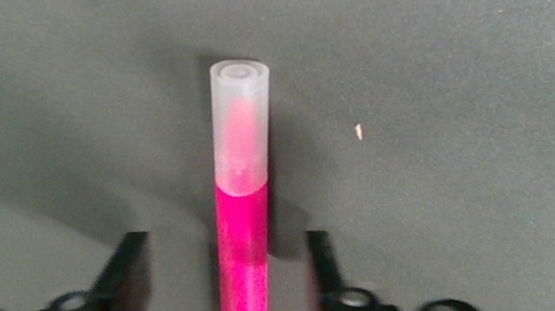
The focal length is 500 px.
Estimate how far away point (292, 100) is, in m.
0.142
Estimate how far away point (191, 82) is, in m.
0.143
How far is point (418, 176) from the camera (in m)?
0.149
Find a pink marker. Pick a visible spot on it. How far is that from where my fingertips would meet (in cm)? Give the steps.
Where the fingertips would meet: at (227, 279), depth ≈ 16.4 cm
Pink marker: at (239, 80), depth ≈ 12.9 cm
Ahead = object depth - fingertip depth = 12.9 - 16.4 = -3.5 cm
Right of the fingertips ≈ 0.5 cm
Down from the fingertips ≈ -6.5 cm
Straight-line distance = √(ahead² + right² + down²) = √((-3.5)² + 0.5² + (-6.5)²) = 7.4 cm
